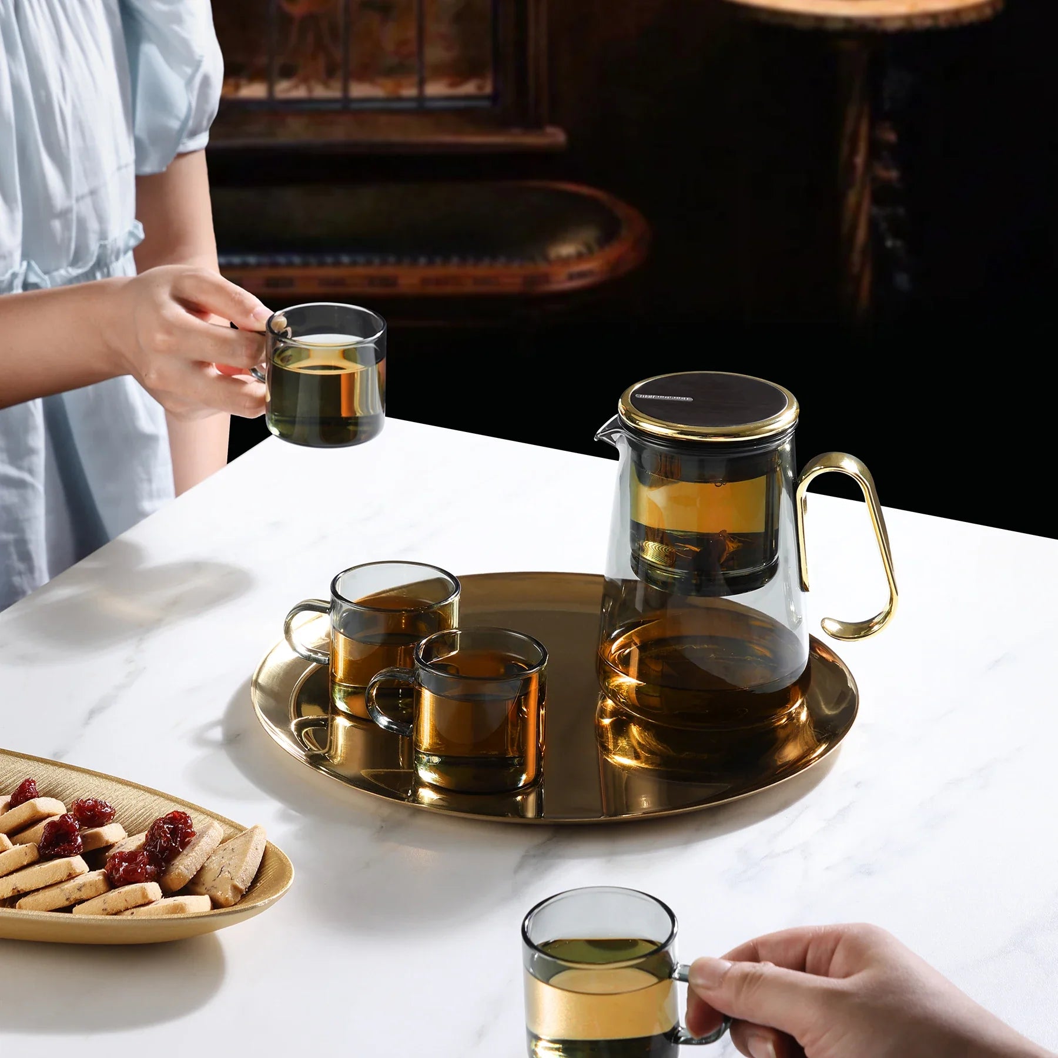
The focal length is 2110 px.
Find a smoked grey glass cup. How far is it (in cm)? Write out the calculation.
Location: (472, 709)
Edges: (447, 633), (497, 792)
Size in pixels = sqrt((497 - 447)**2 + (792 - 633)**2) = 167 px
Actual size ~ 8.0 cm
Depth = focal length * actual size / size in pixels = 2110 * 8.0 / 167 = 101.1 cm
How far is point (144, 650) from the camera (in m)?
1.163
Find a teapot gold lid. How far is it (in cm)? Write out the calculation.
Location: (709, 407)
Edges: (618, 405), (798, 409)
Size in pixels = sqrt((798 - 618)**2 + (409 - 405)**2) = 180 px
Actual size ~ 9.1 cm
Depth = focal length * actual size / size in pixels = 2110 * 9.1 / 180 = 106.7 cm
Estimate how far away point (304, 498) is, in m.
1.362
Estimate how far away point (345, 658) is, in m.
1.083
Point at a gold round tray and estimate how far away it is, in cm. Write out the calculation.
Location: (568, 722)
Edges: (255, 705), (843, 735)
Size in pixels = sqrt((843 - 255)**2 + (735 - 705)**2) = 589 px
Actual size ~ 29.9 cm
Depth = focal length * actual size / size in pixels = 2110 * 29.9 / 589 = 107.1 cm
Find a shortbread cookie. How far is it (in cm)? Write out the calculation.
Location: (67, 893)
Edges: (16, 907), (109, 879)
Size in pixels = sqrt((109 - 16)**2 + (907 - 879)**2) = 97 px
Actual size ~ 4.3 cm
Depth = focal length * actual size / size in pixels = 2110 * 4.3 / 97 = 93.5 cm
